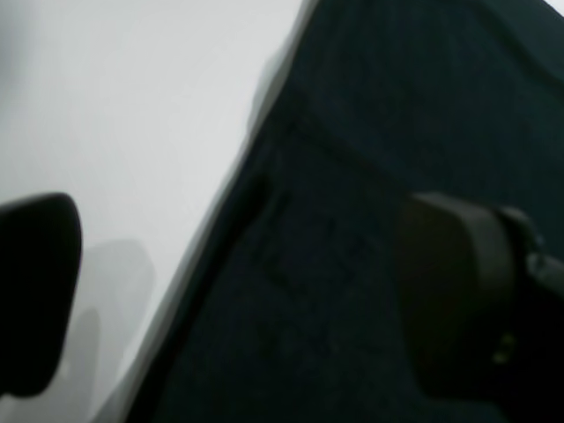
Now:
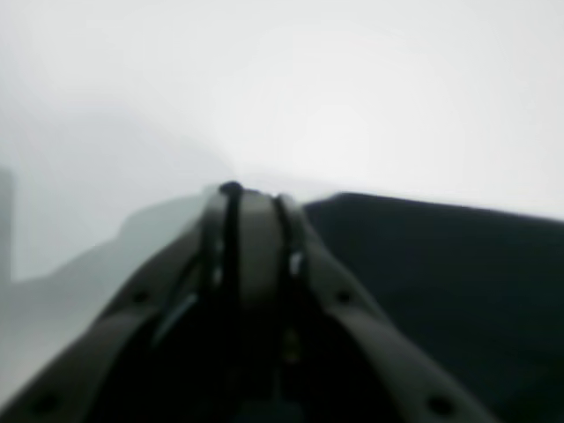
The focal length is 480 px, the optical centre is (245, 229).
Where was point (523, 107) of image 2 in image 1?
out of view
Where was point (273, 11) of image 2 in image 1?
out of view
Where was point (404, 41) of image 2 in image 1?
out of view
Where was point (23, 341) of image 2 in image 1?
out of view
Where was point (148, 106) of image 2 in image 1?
out of view
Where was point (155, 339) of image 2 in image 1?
on the gripper
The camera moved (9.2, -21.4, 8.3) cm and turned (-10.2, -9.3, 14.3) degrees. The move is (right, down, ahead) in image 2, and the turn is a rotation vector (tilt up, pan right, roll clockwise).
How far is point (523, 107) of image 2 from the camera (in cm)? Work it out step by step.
In image 1: out of view, so can't triangulate
Depth ≈ 13.0 cm
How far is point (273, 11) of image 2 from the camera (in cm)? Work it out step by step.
In image 1: out of view, so can't triangulate
Depth ≈ 11.9 cm
